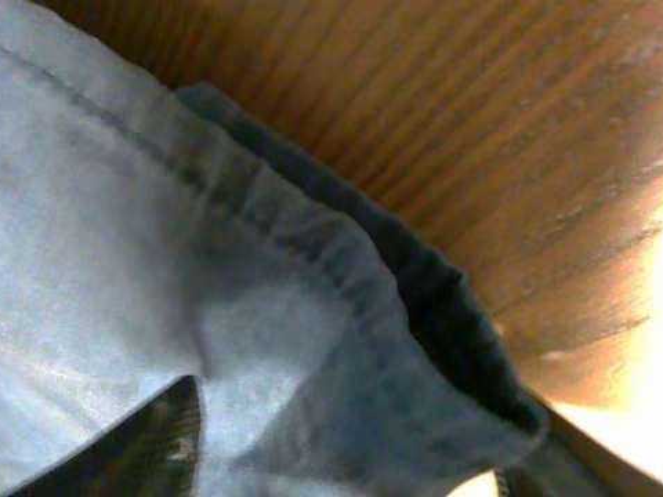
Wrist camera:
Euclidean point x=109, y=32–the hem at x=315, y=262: 7.0 cm
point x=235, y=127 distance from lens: 9.0 cm
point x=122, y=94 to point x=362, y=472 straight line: 9.5 cm
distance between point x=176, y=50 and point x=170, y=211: 3.5 cm
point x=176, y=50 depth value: 9.5 cm
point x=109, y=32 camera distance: 10.1 cm
